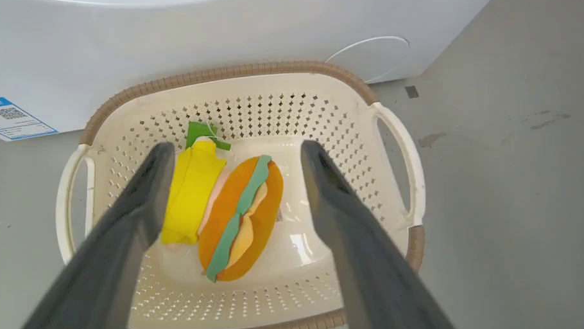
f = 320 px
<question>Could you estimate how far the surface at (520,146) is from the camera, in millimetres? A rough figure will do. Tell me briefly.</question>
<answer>Roughly 494mm from the viewpoint.</answer>
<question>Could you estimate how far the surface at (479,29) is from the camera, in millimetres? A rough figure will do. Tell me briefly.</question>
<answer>Roughly 550mm from the viewpoint.</answer>
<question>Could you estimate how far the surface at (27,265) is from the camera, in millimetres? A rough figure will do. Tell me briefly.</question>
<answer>Roughly 375mm from the viewpoint.</answer>
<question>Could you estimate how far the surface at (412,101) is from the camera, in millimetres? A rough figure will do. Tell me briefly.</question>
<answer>Roughly 499mm from the viewpoint.</answer>
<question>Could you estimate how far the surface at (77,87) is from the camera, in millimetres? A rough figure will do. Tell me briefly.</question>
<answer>Roughly 305mm from the viewpoint.</answer>
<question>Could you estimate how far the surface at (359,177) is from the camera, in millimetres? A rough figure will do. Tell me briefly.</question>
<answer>Roughly 359mm from the viewpoint.</answer>
